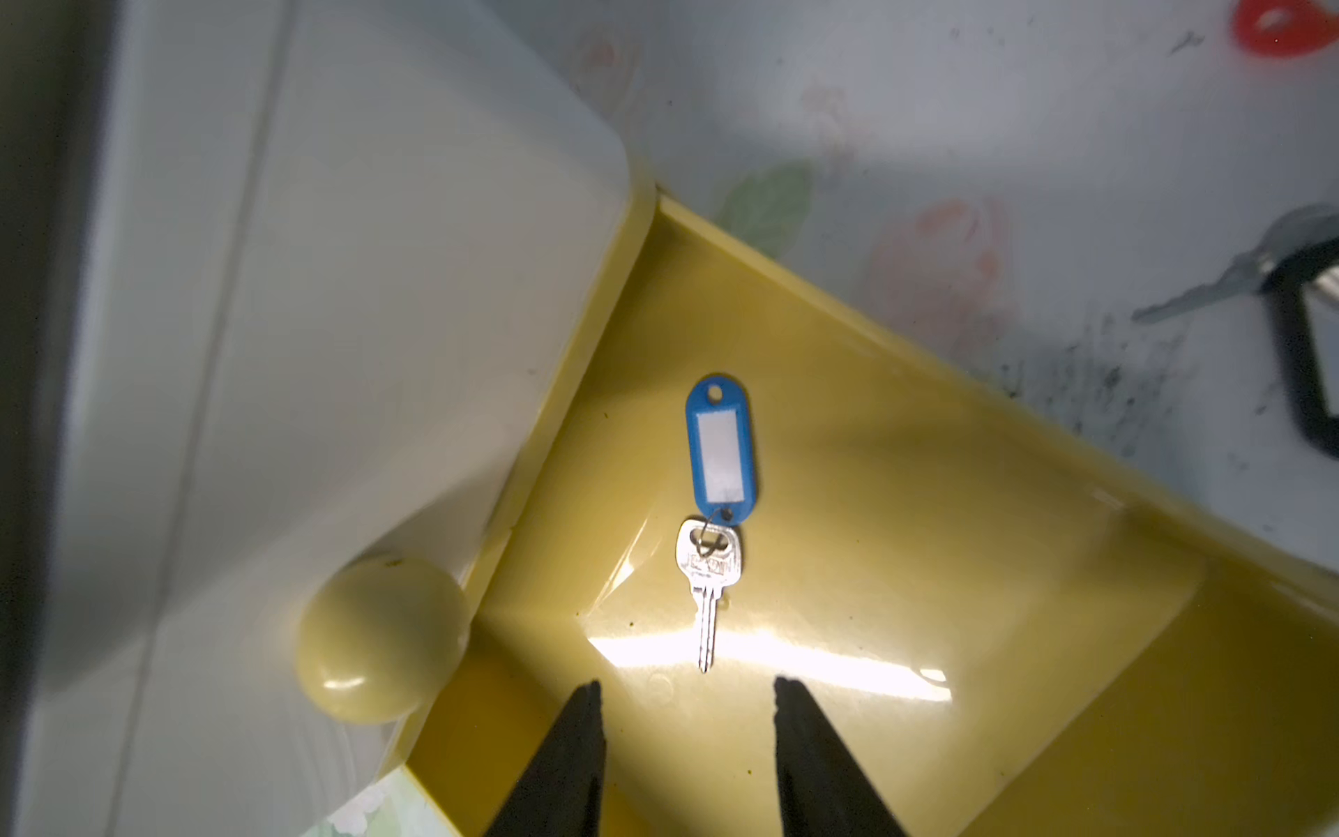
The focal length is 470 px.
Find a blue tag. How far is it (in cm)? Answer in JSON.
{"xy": [718, 405], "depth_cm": 16.7}
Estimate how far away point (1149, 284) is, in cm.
12.3
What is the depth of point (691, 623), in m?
0.183
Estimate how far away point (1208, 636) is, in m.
0.115
